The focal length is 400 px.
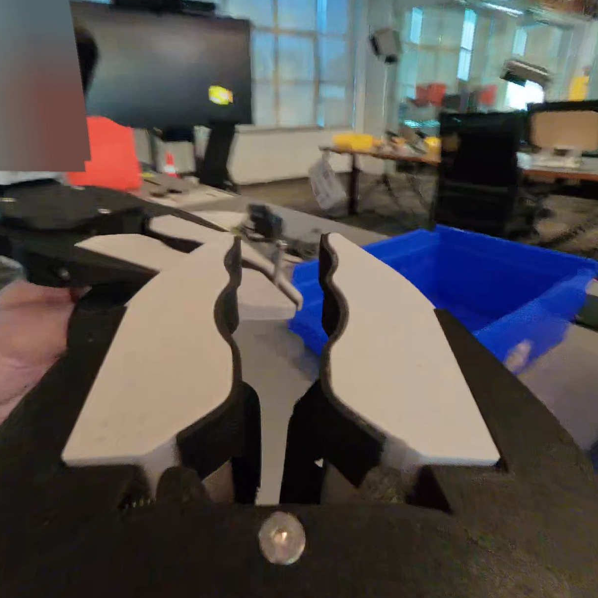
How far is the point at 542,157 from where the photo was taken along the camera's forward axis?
8.195ft

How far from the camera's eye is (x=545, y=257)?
501mm

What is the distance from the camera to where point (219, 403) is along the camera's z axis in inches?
2.85

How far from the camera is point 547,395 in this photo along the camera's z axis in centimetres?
41.9

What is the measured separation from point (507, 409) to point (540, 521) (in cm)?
1.9

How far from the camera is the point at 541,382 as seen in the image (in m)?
0.438

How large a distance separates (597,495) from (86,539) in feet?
0.235

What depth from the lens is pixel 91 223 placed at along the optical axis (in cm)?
17.6

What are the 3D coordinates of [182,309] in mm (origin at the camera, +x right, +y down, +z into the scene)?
(-28, 2, 92)

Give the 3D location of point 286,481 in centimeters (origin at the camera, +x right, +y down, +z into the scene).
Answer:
(-1.2, 13.3, 31.0)

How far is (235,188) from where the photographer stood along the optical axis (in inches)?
157.51

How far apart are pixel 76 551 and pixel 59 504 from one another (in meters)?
0.011

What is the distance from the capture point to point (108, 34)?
2930 millimetres

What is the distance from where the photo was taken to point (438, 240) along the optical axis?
2.003 feet

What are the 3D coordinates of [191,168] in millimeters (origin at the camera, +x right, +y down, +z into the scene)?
(-1238, -1503, 4301)

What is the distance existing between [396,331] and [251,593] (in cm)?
5.6
